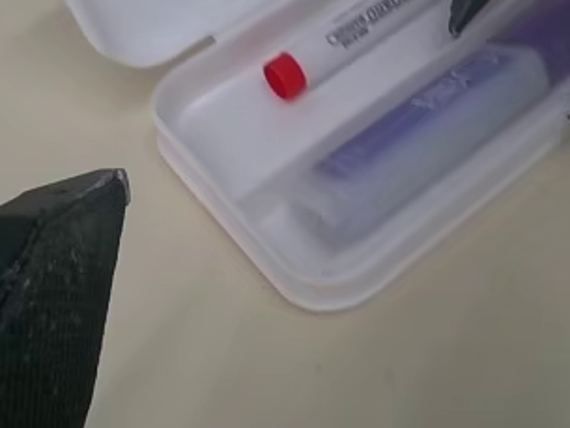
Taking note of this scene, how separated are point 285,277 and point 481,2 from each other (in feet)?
0.346

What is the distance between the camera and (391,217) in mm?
207

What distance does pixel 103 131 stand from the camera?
0.234 m

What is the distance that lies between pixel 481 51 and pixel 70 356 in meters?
0.174

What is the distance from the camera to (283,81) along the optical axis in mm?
225

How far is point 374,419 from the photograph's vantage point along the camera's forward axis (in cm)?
18.0

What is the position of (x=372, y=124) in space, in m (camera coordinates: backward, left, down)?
(-0.219, -0.026, -0.027)

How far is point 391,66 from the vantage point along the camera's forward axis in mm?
231

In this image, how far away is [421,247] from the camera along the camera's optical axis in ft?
0.668

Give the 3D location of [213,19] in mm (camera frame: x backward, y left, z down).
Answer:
(-230, 22, -62)

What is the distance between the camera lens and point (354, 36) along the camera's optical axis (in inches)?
9.34

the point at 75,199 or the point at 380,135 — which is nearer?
the point at 75,199

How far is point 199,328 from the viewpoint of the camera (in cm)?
19.9

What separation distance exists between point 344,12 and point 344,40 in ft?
0.039

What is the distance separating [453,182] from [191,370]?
88mm

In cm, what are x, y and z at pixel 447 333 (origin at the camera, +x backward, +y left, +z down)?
(-19.0, -4.1, 3.0)

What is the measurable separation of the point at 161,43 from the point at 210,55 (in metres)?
0.016

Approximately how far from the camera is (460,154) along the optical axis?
0.701 feet

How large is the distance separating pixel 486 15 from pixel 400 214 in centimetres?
8.0

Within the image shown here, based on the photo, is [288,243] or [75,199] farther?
[288,243]
